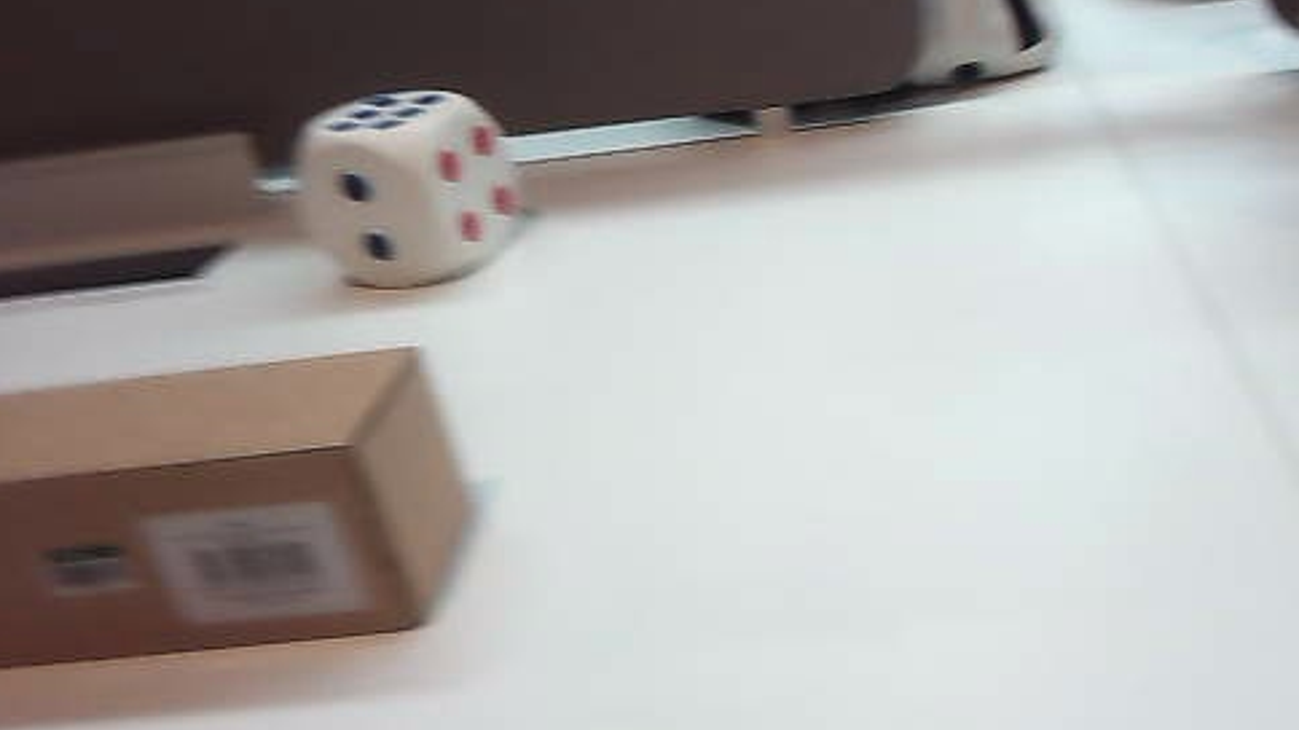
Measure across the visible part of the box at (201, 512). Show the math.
True span ≈ 9.1 cm
Endpoints: (188, 370), (215, 648)
Span in pixels = √((215 - 188)² + (648 - 370)²) = 279 px
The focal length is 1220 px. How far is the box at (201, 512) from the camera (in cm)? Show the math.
Distance from the camera = focal length · true span / span in pixels = 1220 · 9.1 / 279 = 39.8 cm
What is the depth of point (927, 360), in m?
0.482
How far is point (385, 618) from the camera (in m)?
0.377
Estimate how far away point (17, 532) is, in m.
0.369
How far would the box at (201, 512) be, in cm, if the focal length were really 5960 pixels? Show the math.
Distance from the camera = focal length · true span / span in pixels = 5960 · 9.1 / 279 = 194.4 cm
